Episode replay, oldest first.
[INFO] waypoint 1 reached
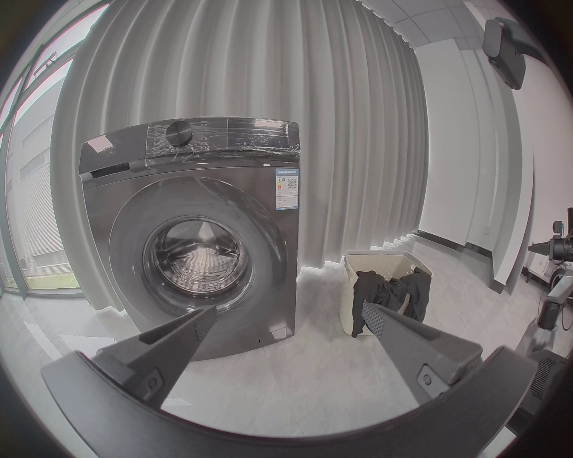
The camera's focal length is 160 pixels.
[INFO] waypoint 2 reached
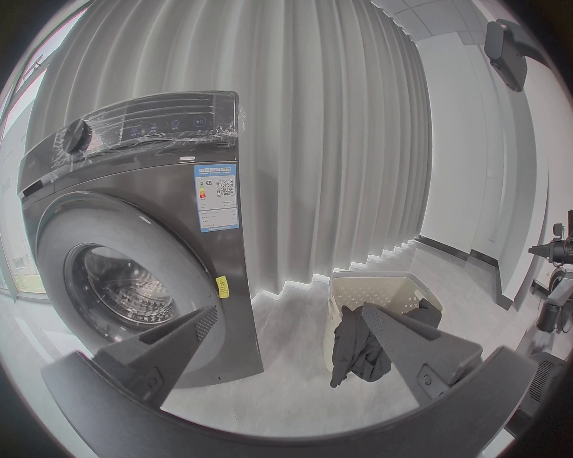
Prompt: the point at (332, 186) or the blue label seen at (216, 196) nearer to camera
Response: the blue label seen at (216, 196)

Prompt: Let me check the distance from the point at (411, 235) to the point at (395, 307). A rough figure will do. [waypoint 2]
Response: approx. 1530 mm

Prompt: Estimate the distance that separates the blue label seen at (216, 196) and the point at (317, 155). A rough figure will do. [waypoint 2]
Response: approx. 659 mm

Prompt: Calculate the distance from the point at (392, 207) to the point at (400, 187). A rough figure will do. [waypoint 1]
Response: approx. 233 mm

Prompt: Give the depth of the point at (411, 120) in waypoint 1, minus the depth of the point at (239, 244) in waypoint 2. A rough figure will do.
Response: 900 mm

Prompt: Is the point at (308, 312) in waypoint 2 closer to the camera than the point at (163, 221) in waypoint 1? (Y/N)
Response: N

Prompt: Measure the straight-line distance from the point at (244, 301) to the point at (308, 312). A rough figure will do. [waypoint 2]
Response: approx. 601 mm

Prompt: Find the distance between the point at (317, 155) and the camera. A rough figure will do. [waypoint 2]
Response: approx. 740 mm

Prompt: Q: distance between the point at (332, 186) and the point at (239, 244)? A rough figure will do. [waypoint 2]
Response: approx. 757 mm

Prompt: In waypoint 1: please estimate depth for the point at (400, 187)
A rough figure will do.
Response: approx. 1357 mm

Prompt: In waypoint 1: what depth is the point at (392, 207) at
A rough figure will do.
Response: approx. 1420 mm

